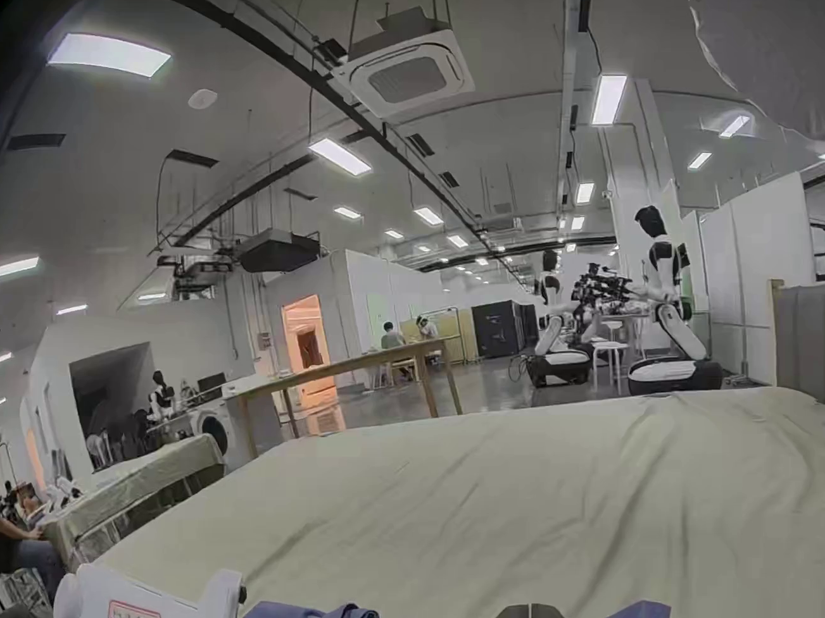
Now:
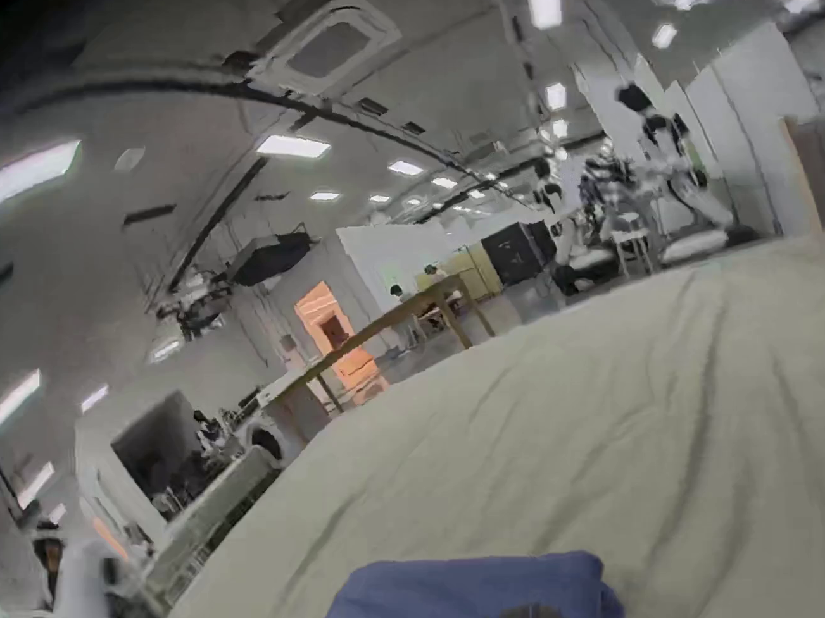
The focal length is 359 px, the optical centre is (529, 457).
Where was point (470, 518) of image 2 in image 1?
[422, 573]
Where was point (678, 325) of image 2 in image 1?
[622, 454]
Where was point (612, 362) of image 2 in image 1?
[560, 473]
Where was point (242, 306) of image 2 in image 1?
[235, 288]
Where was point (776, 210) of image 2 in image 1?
[747, 350]
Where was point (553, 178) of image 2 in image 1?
[555, 272]
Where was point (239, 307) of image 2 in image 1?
[231, 288]
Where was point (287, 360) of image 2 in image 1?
[257, 358]
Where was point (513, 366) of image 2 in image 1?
[476, 450]
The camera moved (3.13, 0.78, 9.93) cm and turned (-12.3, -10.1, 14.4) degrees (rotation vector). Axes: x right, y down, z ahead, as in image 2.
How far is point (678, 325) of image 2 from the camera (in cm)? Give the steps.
Same point in image 1: (622, 454)
Lens distortion: too large to triangulate
Depth by eye ≈ 52.2 cm
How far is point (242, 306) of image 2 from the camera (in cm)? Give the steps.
Same point in image 1: (235, 288)
Lens distortion: too large to triangulate
Depth by eye ≈ 579.2 cm
